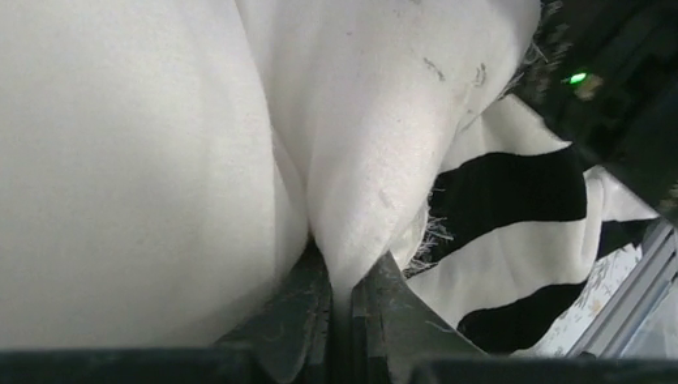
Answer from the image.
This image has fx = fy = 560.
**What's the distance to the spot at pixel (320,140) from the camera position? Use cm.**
11.8

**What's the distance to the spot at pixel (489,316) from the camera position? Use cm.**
39.6

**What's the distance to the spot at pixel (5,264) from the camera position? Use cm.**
10.3

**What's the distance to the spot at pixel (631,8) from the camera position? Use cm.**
14.7

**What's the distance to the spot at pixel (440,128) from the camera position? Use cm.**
12.0

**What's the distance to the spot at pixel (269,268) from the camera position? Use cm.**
11.6

